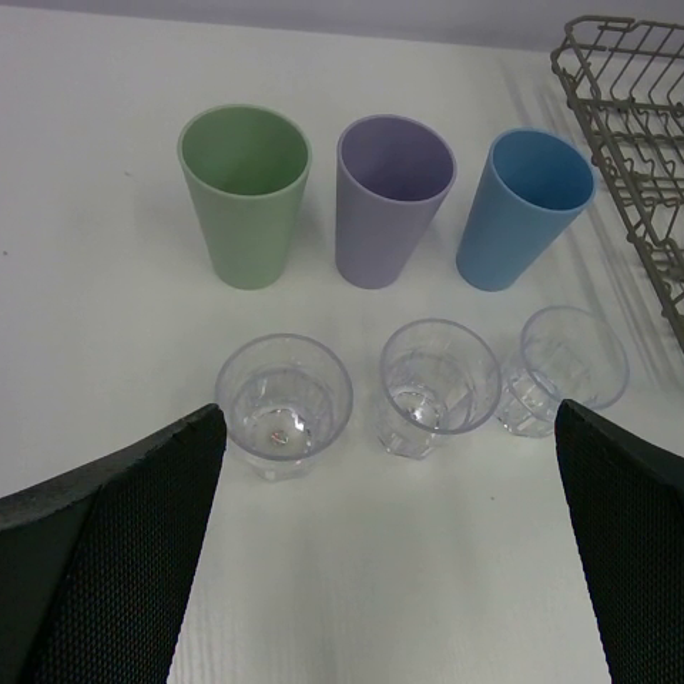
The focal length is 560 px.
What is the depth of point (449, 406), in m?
0.448
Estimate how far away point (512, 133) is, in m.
0.436
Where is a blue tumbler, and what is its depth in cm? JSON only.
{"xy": [526, 207], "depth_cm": 40.3}
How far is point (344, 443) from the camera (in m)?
0.424
